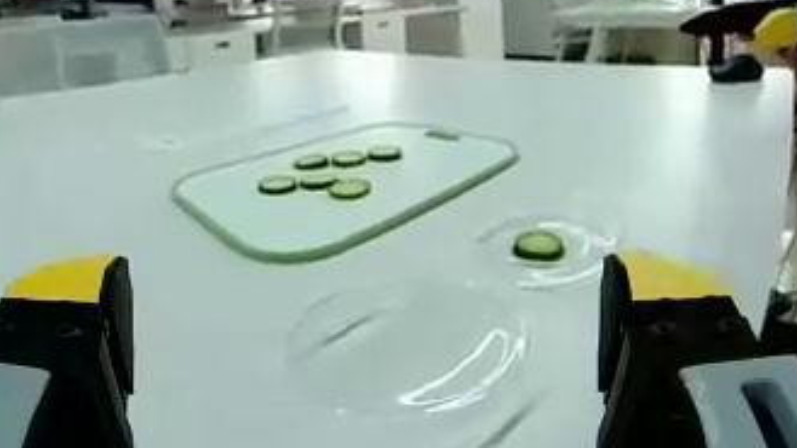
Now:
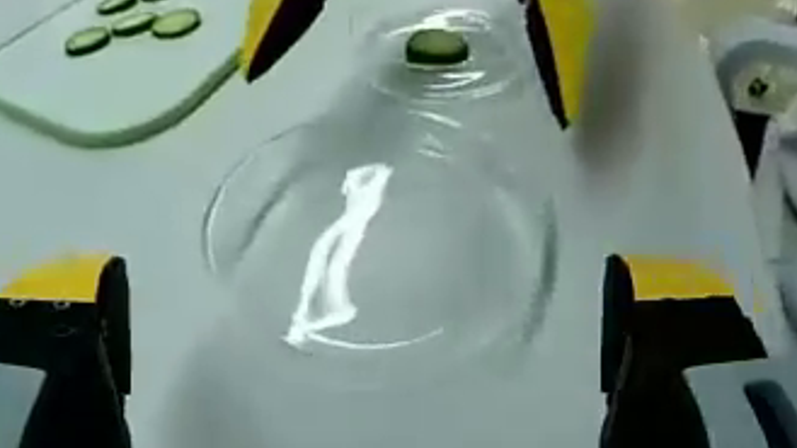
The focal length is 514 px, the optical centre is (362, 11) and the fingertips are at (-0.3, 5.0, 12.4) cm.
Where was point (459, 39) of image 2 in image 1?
[558, 243]
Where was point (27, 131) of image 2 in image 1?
[212, 237]
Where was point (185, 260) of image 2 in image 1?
[279, 344]
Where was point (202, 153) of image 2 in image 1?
[329, 283]
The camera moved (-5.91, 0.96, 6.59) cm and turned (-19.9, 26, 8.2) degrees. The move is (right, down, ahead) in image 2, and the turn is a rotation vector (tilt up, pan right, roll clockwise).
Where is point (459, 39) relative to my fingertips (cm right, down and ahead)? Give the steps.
Same point in image 1: (558, 243)
Lens distortion: too large to triangulate
Depth by eye: about 26.0 cm
Right of the camera = (x - centre x) * depth / focal length = (459 - 362) * 26.0 / 514 = 4.9 cm
Down from the camera = (y - centre y) * depth / focal length = (39 - 11) * 26.0 / 514 = 1.4 cm
From the fingertips = (right, down, depth) - fingertips = (4.9, 1.4, 26.0) - (-0.3, 5.0, 12.4) = (5.2, -3.6, 13.6) cm
Between the fingers? no
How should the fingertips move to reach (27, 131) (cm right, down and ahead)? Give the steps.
Same point in image 1: (212, 237)
Lens distortion: too large to triangulate
Depth by eye: about 22.4 cm
Right of the camera: about -17.6 cm
Down from the camera: about 6.4 cm
From the fingertips = (right, down, depth) - fingertips = (-17.6, 6.4, 22.4) - (-0.3, 5.0, 12.4) = (-17.3, 1.4, 10.0) cm
Between the fingers? no
